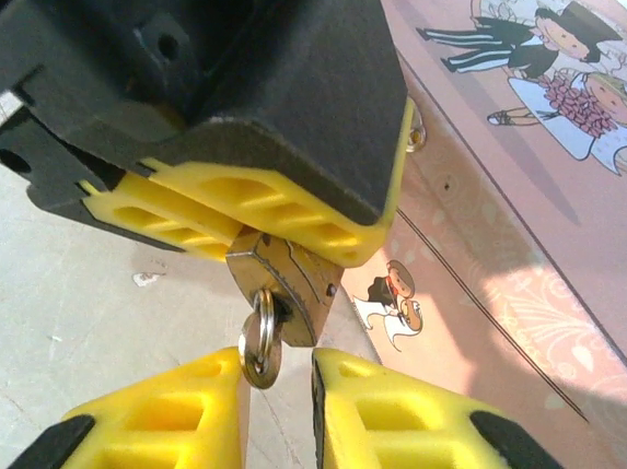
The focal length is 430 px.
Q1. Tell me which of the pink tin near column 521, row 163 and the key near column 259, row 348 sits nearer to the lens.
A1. The key.

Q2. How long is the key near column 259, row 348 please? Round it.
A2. 2 cm.

